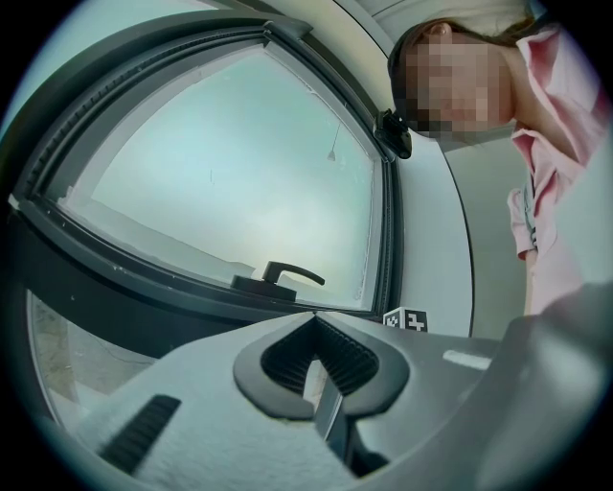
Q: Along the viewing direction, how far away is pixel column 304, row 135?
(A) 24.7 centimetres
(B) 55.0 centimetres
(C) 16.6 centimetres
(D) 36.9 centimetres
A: D
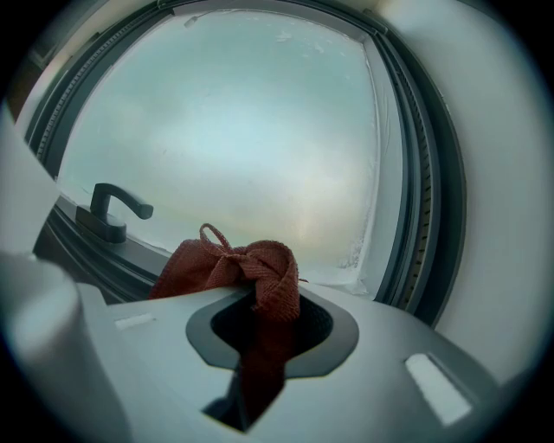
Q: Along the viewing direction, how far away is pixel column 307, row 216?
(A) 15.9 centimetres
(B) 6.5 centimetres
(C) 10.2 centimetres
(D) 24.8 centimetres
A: A
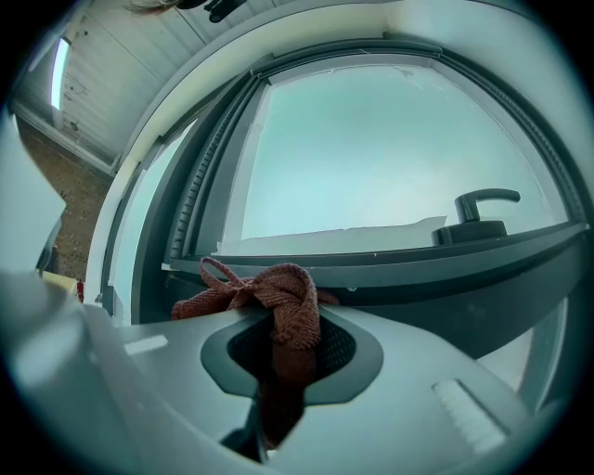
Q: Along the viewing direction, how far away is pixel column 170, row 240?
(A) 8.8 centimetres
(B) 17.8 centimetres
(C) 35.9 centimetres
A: B
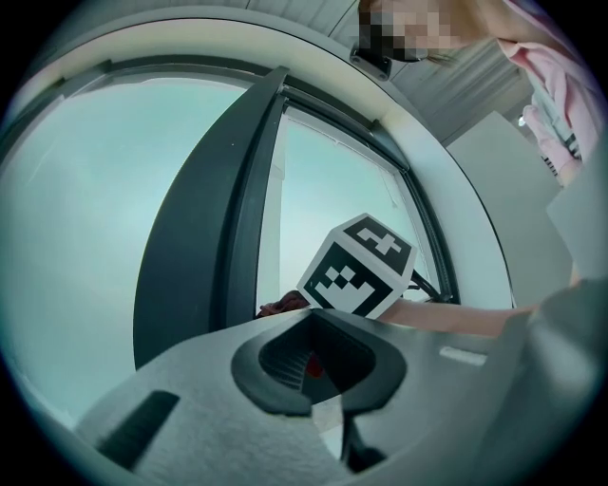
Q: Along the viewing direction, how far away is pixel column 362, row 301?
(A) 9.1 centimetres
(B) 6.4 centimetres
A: A
